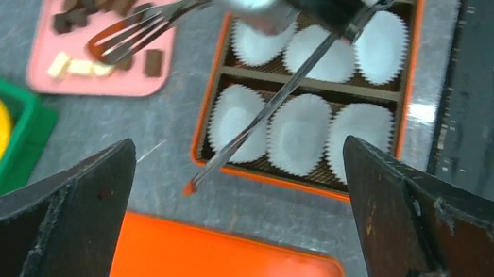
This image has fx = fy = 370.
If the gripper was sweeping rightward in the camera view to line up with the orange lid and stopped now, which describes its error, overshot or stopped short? overshot
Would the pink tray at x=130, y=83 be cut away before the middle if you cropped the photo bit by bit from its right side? no
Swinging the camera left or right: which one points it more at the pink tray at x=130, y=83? left
